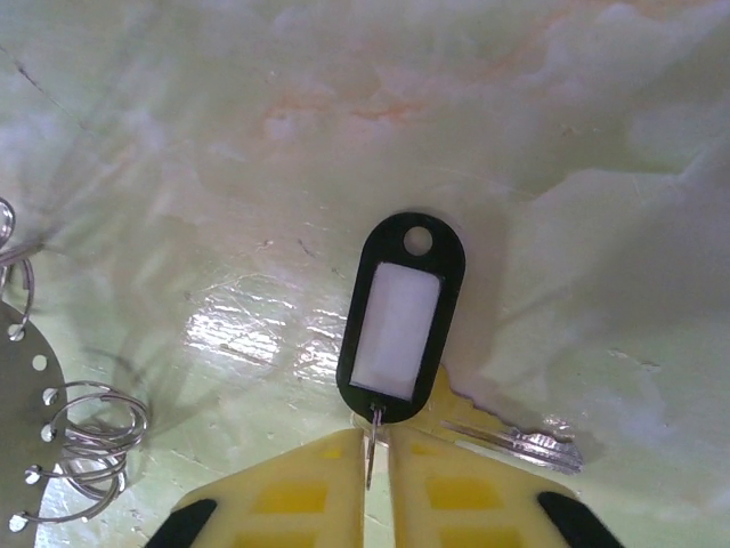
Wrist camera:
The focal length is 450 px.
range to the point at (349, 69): 9.0 centimeters.
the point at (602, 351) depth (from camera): 9.3 centimeters.
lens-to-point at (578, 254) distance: 8.9 centimeters.
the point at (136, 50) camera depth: 9.8 centimeters.
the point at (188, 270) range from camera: 10.9 centimeters.
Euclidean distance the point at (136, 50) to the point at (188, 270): 5.0 centimeters.
